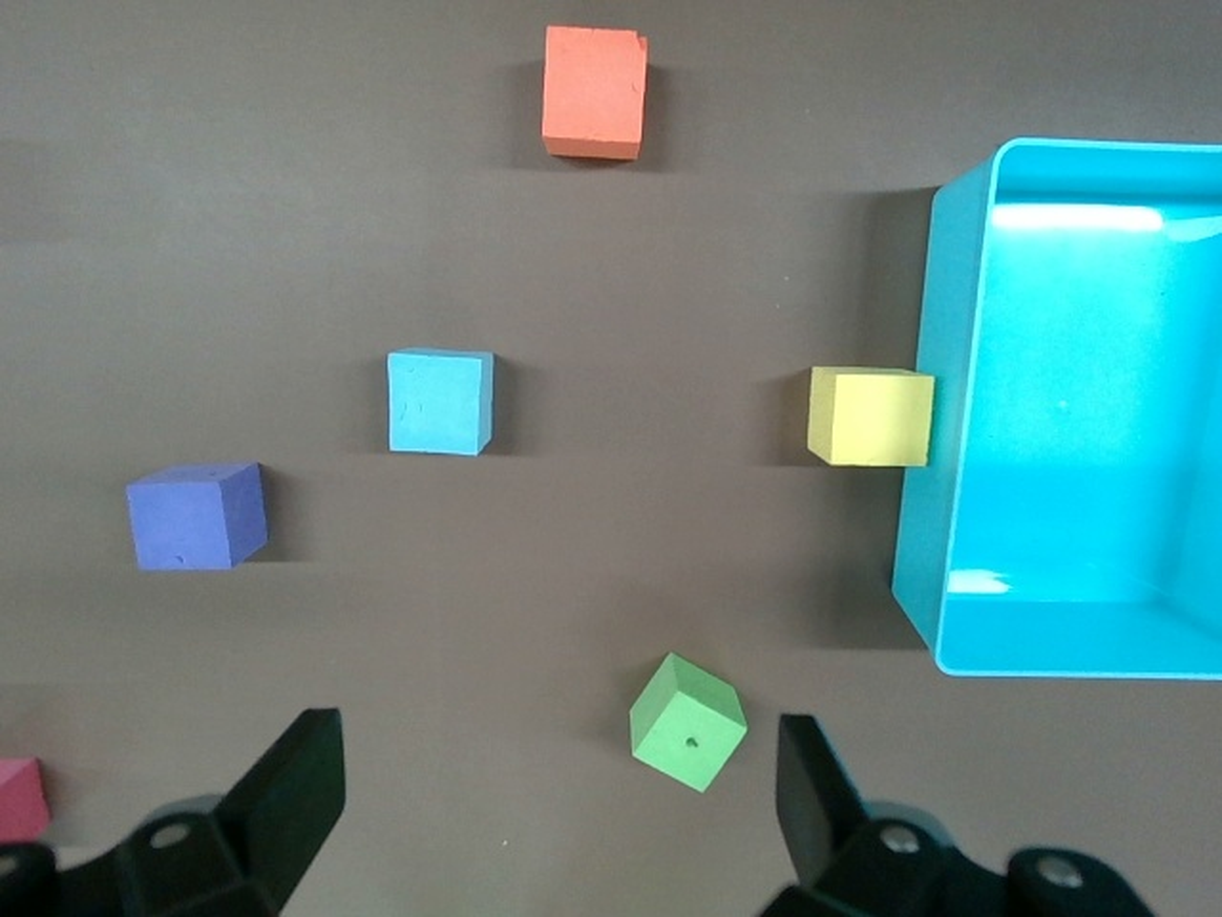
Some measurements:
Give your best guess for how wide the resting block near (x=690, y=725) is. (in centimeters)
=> 8.2 centimeters
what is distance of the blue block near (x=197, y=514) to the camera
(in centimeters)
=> 48.7 centimeters
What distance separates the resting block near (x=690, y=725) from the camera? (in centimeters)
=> 52.2 centimeters
